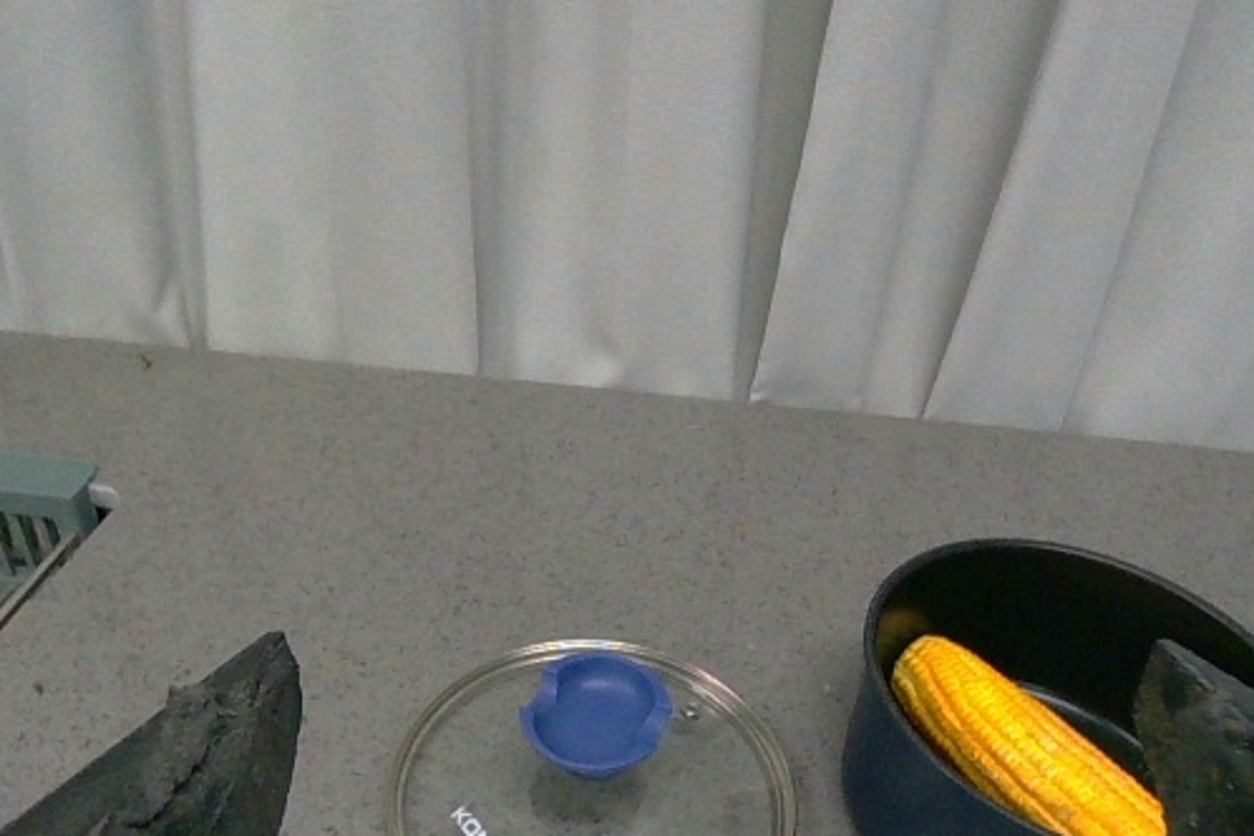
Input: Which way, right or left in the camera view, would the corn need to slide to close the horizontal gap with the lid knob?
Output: Left
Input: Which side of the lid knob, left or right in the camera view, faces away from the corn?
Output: Left
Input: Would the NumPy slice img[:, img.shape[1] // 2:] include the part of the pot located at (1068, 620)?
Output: Yes
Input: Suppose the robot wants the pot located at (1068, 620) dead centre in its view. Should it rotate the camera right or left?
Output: Right
